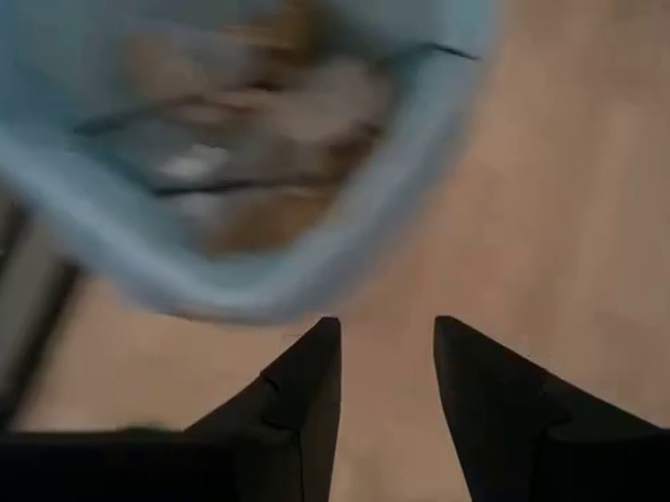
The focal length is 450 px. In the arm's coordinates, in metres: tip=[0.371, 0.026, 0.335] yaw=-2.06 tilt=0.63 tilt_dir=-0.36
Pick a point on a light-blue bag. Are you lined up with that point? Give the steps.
Light-blue bag: pixel (16, 75)
Spot straight below the gripper: (396, 370)
Offset right in the picture ≈ -0.182 m
Offset up in the picture ≈ 0.133 m
Picture right, in the arm's axes = (cos(yaw), sin(yaw)) = (cos(-2.06), sin(-2.06)) = (-0.470, -0.883)
Picture up, in the arm's axes = (-sin(yaw), cos(yaw)) = (0.883, -0.470)
Move = offset right × picture right + offset up × picture up = -0.182 × (-0.470, -0.883) + 0.133 × (0.883, -0.470) = (0.203, 0.098) m
New position = tip + move = (0.371, 0.026) + (0.203, 0.098) = (0.574, 0.124) m
Length of the move = √(0.203² + 0.098²) = 0.225 m
Lined up (within 0.02 m)? 0.225 ≥ 0.02, so no
